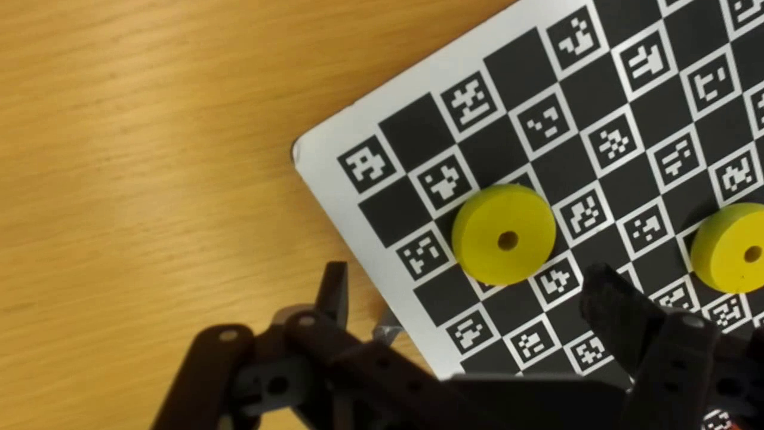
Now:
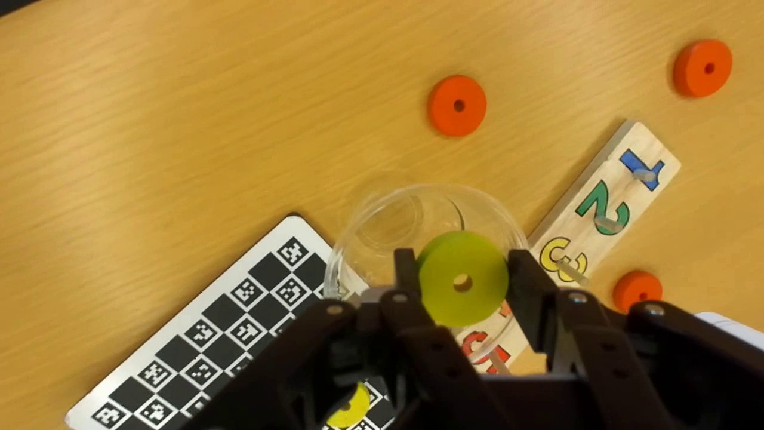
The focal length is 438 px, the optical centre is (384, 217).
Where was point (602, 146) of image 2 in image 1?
out of view
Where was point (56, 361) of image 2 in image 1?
[281, 48]
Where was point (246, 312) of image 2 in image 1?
[662, 16]
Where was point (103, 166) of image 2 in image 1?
out of view
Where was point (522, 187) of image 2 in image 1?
out of view
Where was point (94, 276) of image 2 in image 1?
out of view
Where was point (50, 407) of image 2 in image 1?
[244, 144]
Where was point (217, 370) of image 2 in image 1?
[570, 128]
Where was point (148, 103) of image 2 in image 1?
out of view
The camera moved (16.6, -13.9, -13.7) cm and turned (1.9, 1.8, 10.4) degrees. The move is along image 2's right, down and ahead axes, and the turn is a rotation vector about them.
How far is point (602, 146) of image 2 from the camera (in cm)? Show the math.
In image 1: out of view, so can't triangulate
Depth by eye ≈ 30.9 cm
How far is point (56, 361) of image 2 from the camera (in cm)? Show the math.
In image 1: (281, 48)
Lens distortion: small
Without the rotation = (281, 48) rotated by (-1.9, -1.8, -10.4) degrees = (240, 85)
Disparity in y = 85 - 361 = -276 px
Pixels from centre = 85 - 217 = -132 px
Depth = (focal length × move down - pixels from centre × move ahead) / disparity = (438 × (-13.9) - (-132) × (-13.7)) / (-276) = (-6088.2 - 1808.4) / (-276) = -7896.6 / (-276) = 28.6 cm
